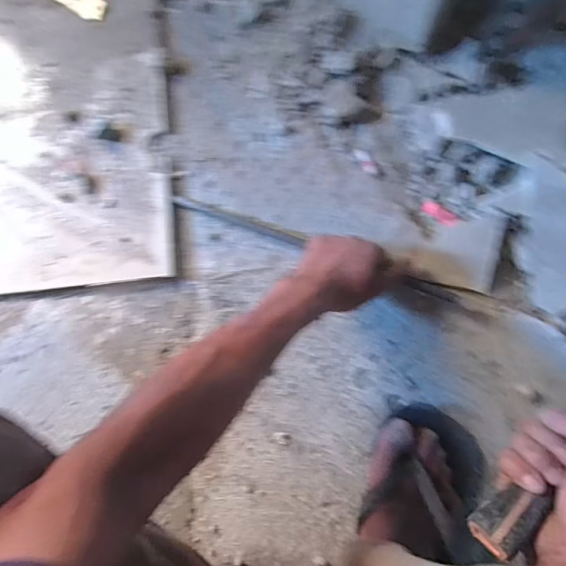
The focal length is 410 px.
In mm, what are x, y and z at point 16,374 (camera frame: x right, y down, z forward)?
(-382, 132, 569)

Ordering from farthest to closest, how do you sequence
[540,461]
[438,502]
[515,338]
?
1. [515,338]
2. [438,502]
3. [540,461]

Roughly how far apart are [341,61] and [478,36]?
0.163 meters

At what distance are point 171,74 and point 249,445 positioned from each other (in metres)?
0.506

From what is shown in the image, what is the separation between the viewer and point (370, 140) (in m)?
0.528

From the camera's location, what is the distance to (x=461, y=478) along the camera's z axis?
18.28 inches

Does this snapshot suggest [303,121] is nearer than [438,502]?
No

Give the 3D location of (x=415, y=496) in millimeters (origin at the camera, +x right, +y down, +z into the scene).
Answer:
(142, 231, 443)

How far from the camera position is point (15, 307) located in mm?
573

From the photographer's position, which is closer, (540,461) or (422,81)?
(540,461)

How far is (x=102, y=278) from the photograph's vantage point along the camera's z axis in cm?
55.4

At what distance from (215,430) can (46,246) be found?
0.395 metres

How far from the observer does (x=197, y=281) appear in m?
0.541

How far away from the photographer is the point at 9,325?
0.570m

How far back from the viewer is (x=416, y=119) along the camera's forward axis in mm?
513

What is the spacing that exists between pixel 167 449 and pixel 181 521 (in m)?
0.306

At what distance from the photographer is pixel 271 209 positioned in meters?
0.536

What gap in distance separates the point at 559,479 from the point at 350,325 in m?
0.251

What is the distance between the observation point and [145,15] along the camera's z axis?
0.565 metres

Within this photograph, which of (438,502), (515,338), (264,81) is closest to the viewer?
(438,502)

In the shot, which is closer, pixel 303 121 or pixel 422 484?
pixel 422 484

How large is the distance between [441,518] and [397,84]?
0.512m

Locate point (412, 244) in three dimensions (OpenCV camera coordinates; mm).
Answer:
(157, -47, 507)
